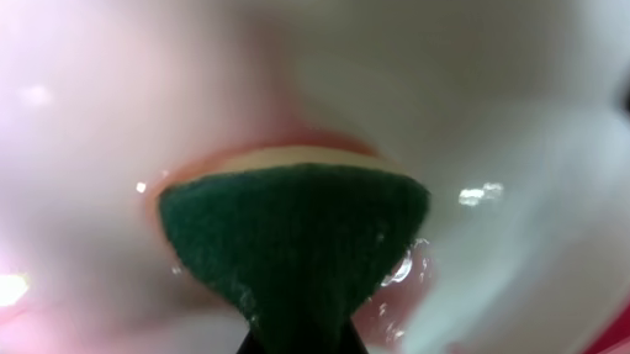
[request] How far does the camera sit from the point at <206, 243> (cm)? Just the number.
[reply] 7.2
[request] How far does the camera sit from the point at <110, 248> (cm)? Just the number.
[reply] 7.3
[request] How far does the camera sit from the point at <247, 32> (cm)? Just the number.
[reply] 6.6
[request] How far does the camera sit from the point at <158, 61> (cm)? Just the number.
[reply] 6.2
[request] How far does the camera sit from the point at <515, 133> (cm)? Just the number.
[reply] 9.1
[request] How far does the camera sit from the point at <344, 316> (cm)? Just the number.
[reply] 7.3
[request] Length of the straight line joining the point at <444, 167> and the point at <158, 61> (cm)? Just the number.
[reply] 6.2
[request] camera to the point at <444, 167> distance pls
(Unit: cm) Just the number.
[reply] 9.0
